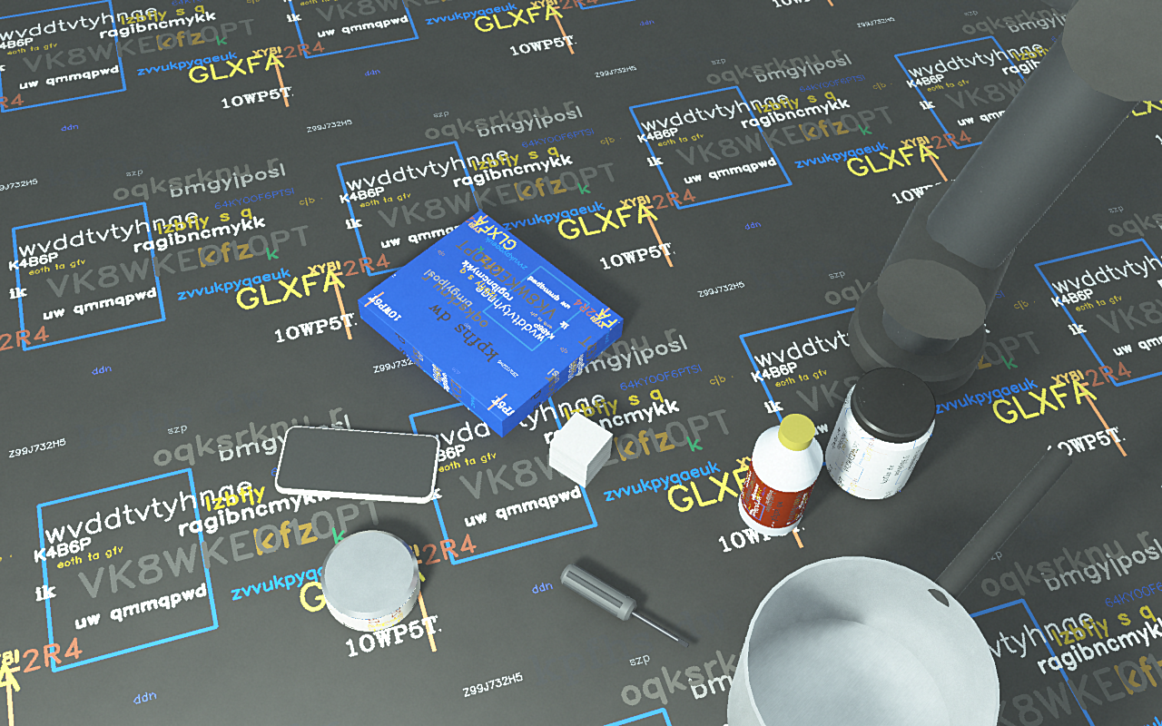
Which one is farther, camera-wise: the point at <565, 46> or the cube seen at <580, 449>? Tell me briefly. Answer: the point at <565, 46>
Which one is farther, camera-wise: the screwdriver seen at <607, 597> or the point at <810, 235>? Tell me briefly. Answer: the point at <810, 235>
Which one is farther, camera-wise: the phone seen at <358, 465> or the point at <217, 119>? Tell me briefly. Answer: the point at <217, 119>
Which one is farther, camera-wise: the point at <137, 661> or the point at <478, 340>? Tell me briefly. Answer: the point at <478, 340>
